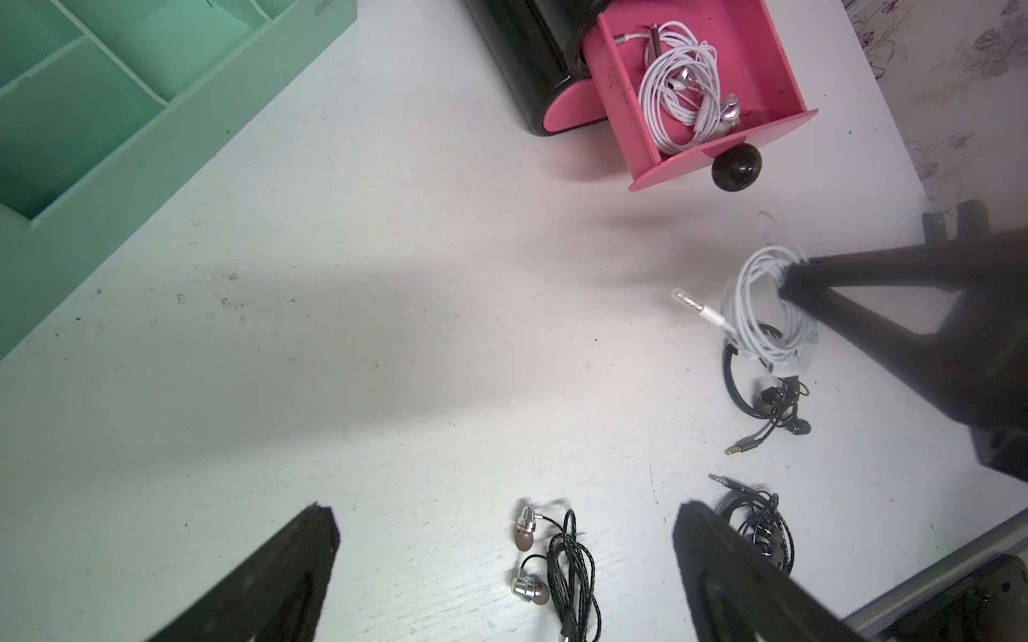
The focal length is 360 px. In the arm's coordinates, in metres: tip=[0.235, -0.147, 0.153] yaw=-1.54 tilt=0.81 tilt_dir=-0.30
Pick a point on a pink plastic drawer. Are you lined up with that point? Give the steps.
Pink plastic drawer: pixel (733, 25)
Spot straight below the gripper: (435, 468)
Offset right in the image ≈ 0.214 m
Offset up in the image ≈ 0.317 m
Image right, in the arm's axes = (cos(yaw), sin(yaw)) = (cos(-1.54), sin(-1.54)) = (0.031, -1.000)
Image up, in the arm's axes = (-sin(yaw), cos(yaw)) = (1.000, 0.031)
Move = offset right * image right + offset up * image up = 0.214 * (0.031, -1.000) + 0.317 * (1.000, 0.031) = (0.324, -0.204) m
Goal = tip + move = (0.235, -0.147) + (0.324, -0.204) = (0.559, -0.351) m
Length of the move = sqrt(0.324^2 + (-0.204)^2) = 0.383 m
Lined up (within 0.02 m)? 0.383 >= 0.02, so no
